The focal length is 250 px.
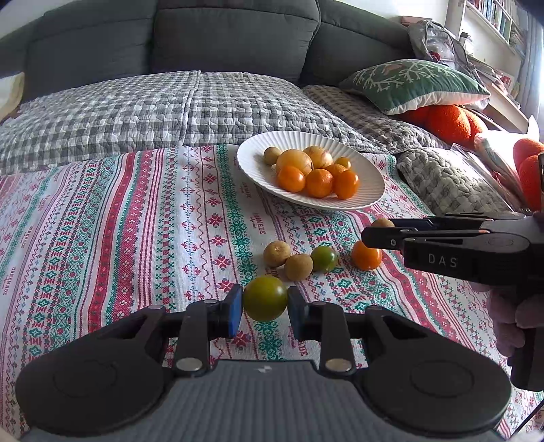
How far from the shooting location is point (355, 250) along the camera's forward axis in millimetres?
258

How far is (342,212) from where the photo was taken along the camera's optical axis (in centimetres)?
31.6

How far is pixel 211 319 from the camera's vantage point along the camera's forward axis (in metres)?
0.097

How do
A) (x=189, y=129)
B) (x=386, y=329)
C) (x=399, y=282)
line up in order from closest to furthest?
(x=386, y=329), (x=399, y=282), (x=189, y=129)

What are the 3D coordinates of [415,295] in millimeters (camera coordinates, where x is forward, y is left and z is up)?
(237, -165, -69)

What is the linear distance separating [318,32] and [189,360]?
3.396ft

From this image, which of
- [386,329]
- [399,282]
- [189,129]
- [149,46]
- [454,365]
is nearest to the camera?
[454,365]

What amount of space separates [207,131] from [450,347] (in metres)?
0.426

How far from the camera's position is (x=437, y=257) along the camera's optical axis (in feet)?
0.387

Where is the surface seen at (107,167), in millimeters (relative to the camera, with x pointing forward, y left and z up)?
(327, 241, 100)

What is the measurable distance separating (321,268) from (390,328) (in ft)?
0.527

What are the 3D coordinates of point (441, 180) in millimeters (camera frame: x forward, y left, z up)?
(368, -318, 95)

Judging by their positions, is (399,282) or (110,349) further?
(399,282)

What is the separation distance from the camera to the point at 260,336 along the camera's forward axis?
190 millimetres

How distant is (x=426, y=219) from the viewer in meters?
0.193

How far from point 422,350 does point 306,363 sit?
0.035m

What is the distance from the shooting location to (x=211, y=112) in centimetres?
40.6

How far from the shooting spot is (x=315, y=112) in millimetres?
468

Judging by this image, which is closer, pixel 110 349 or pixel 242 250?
pixel 110 349

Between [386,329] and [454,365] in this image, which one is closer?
[454,365]

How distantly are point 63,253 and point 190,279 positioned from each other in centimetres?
15.5

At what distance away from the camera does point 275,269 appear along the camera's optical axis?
25.0 cm

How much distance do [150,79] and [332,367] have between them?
82.3cm
